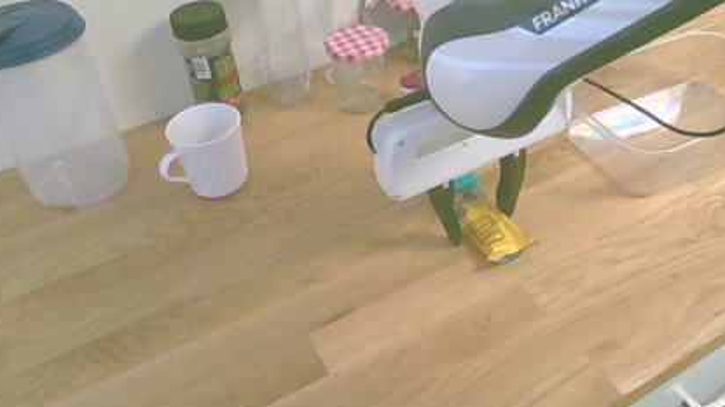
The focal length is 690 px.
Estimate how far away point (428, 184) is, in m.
0.62
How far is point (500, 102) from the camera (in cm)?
42.1
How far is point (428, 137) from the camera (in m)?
0.59
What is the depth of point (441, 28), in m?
0.43
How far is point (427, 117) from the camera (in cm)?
58.9
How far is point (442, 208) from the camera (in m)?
0.66
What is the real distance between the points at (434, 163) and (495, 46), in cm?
22.2
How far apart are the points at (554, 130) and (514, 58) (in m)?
0.28
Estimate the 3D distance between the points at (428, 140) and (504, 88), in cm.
19.3
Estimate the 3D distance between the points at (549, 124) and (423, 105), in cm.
13.9
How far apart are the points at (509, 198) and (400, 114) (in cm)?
17.9
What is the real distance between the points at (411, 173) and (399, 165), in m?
0.02
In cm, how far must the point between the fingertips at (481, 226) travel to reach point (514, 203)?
4.3
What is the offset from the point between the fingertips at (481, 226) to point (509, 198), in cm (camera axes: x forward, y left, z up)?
-1.3, -2.7, 3.0
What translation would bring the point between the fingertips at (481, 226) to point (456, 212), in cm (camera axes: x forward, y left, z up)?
-4.5, 2.9, 1.9
